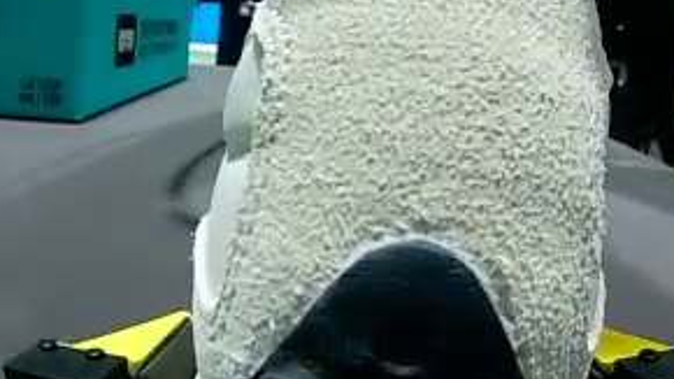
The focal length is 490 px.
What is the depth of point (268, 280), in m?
0.068
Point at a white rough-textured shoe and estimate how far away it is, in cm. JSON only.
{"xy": [417, 96], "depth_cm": 7.2}
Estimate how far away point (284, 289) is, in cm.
6.7
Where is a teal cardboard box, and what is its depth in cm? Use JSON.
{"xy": [66, 43], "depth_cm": 35.9}
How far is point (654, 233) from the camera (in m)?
0.282
